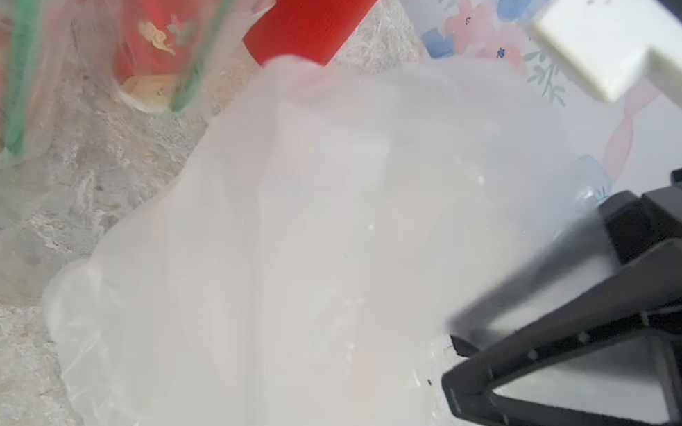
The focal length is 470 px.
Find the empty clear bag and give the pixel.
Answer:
[306, 266]

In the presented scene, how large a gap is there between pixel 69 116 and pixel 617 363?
369mm

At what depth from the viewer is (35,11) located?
178mm

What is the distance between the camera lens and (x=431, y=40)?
0.761m

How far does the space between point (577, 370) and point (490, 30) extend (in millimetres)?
635

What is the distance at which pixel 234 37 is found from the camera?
0.986 feet

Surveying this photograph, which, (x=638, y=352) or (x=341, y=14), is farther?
(x=341, y=14)

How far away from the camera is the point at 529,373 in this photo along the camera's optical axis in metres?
0.151

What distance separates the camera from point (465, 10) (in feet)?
2.349

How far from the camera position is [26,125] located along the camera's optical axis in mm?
270

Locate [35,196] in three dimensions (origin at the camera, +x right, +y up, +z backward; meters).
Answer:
(-0.216, 0.011, -0.304)

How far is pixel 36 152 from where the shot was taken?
31.3 centimetres

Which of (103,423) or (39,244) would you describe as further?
(39,244)

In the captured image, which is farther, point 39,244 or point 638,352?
point 39,244

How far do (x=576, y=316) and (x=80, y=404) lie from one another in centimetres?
27.7

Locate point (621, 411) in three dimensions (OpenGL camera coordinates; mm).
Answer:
(81, -56, -147)

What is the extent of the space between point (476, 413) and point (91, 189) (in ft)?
0.985

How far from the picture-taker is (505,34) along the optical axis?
69.0 cm
